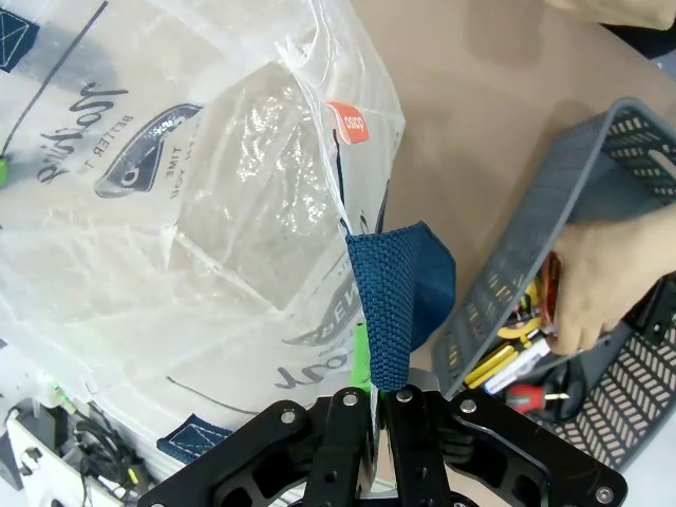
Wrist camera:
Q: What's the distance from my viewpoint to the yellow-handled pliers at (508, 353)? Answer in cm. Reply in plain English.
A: Relative to the camera, the yellow-handled pliers at (508, 353) sits at a depth of 33.6 cm.
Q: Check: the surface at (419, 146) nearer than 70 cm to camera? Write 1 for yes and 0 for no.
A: 1
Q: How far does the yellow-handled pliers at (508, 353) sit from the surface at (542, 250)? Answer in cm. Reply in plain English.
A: Going straight from the surface at (542, 250) to the yellow-handled pliers at (508, 353) covers 15.0 cm.
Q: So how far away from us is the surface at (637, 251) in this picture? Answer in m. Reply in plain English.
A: The depth of the surface at (637, 251) is 0.215 m.
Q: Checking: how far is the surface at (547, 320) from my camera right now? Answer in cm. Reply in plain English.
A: The distance from the camera to the surface at (547, 320) is 31.6 cm.
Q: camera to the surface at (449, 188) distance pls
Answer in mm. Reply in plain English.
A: Relative to the camera, the surface at (449, 188) sits at a depth of 346 mm.
